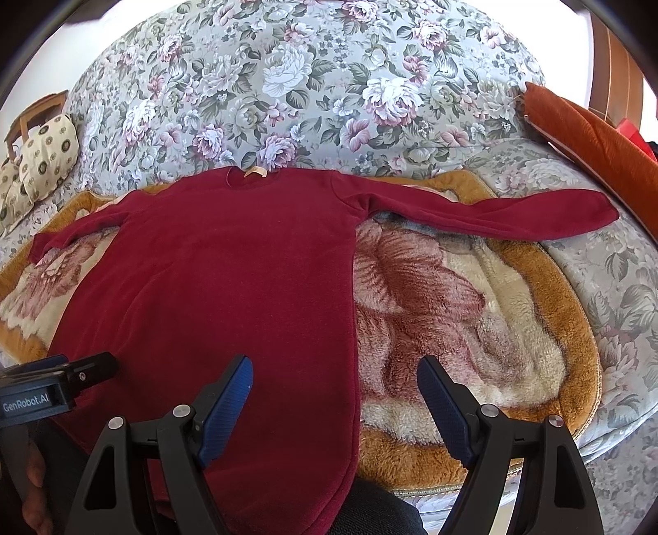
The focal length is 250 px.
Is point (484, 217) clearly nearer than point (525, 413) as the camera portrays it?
No

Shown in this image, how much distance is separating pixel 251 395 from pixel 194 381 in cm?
4.6

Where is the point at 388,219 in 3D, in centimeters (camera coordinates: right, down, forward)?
(7.3, -9.1, 31.0)

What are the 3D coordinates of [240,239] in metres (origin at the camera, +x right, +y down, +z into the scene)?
(-0.099, -0.057, 0.262)

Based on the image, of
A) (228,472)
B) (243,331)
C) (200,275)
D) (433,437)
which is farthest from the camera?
(200,275)

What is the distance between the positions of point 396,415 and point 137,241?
358 millimetres

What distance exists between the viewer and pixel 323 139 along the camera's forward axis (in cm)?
41.9

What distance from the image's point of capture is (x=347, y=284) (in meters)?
0.213

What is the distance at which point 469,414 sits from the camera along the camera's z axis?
0.068 meters

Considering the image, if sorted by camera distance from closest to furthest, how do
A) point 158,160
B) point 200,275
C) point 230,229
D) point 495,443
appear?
1. point 495,443
2. point 200,275
3. point 230,229
4. point 158,160

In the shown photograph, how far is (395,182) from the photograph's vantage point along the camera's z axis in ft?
1.385

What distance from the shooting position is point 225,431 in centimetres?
7.5

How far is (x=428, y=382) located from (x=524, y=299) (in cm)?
18.3

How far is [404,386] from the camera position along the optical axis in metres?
0.163

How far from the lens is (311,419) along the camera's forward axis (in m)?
0.140

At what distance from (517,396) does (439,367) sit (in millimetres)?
129

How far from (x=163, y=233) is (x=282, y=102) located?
0.337 m

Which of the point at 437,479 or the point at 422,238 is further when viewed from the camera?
the point at 422,238

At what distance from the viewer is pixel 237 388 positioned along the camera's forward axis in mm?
92

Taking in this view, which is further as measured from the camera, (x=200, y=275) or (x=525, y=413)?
(x=200, y=275)

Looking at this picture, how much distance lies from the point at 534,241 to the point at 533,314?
0.348ft

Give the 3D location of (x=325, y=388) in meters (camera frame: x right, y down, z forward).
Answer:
(-0.003, 0.062, 0.155)

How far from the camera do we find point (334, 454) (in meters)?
0.121
